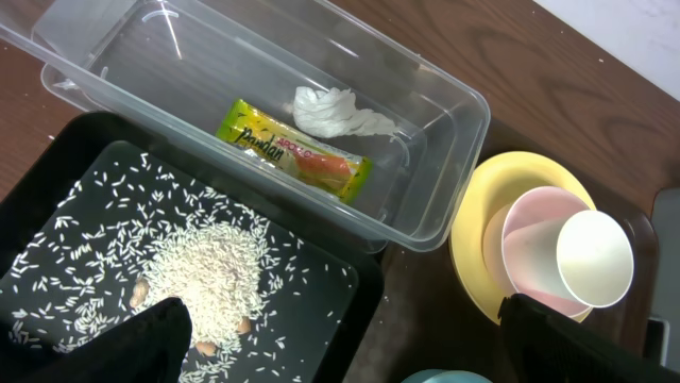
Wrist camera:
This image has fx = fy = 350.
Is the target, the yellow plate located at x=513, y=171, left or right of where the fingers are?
Right

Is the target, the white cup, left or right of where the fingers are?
Right

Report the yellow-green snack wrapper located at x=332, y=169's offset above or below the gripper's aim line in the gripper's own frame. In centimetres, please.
Down 4.6 centimetres

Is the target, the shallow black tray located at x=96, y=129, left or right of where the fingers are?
Left

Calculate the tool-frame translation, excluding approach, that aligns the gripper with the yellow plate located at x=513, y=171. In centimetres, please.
Right 18.3 centimetres and down 7.0 centimetres

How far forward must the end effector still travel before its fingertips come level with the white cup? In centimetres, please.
15.4 centimetres

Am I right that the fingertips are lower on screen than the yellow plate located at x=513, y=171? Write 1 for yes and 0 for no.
1

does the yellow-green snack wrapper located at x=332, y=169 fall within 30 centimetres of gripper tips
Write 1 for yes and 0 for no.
1

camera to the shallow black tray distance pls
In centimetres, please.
27.3 centimetres

